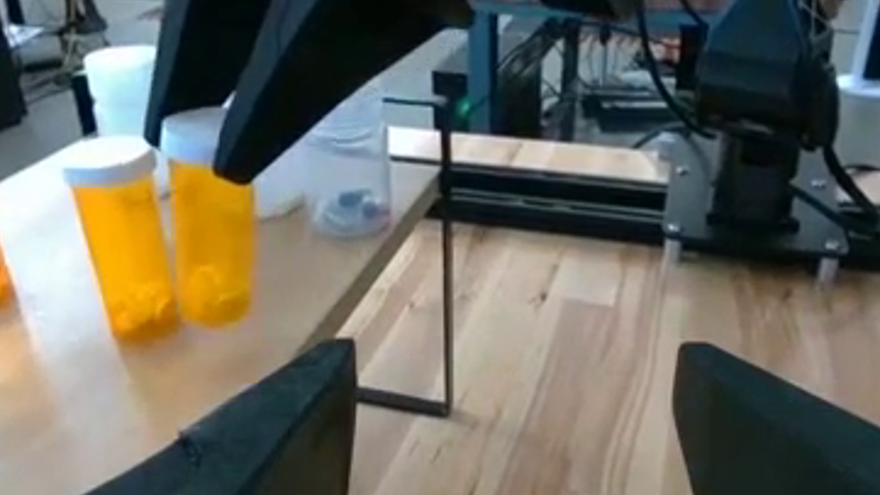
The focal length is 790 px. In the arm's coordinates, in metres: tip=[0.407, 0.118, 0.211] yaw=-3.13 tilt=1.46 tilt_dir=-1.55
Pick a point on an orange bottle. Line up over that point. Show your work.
Orange bottle: at (210, 237)
Going straight down, the gripper lands: below the picture
Gap right in the picture ≈ -0.088 m
Gap up in the picture ≈ 0.128 m
Picture right, in the arm's axes = (cos(yaw), sin(yaw)) = (cos(-3.13), sin(-3.13)) = (-1.000, -0.012)
Picture up, in the arm's axes = (-sin(yaw), cos(yaw)) = (0.012, -1.000)
Move = gap right · picture right + gap up · picture up = -0.088 · (-1.000, -0.012) + 0.128 · (0.012, -1.000) = (0.090, -0.127) m
Target = tip + move = (0.407, 0.118) + (0.090, -0.127) = (0.497, -0.009) m
Length of the move = √(0.090² + (-0.127)²) = 0.156 m
Lined up to begin with (within 0.02 m)? 0.156 ≥ 0.02, so no
